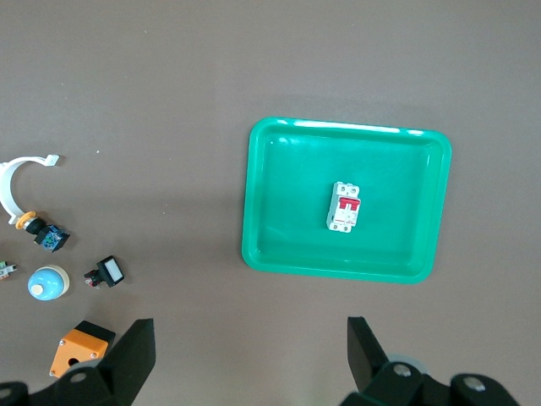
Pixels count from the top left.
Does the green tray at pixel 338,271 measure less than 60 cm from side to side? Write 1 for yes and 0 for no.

1

